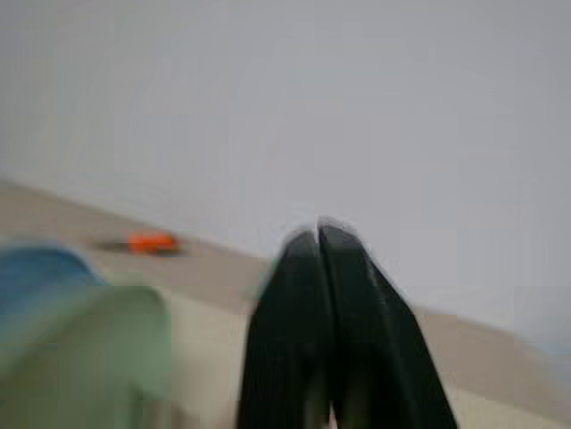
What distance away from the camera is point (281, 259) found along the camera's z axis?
75 mm

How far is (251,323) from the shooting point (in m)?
0.06

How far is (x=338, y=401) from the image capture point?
6.7 cm

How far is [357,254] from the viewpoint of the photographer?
0.237 feet
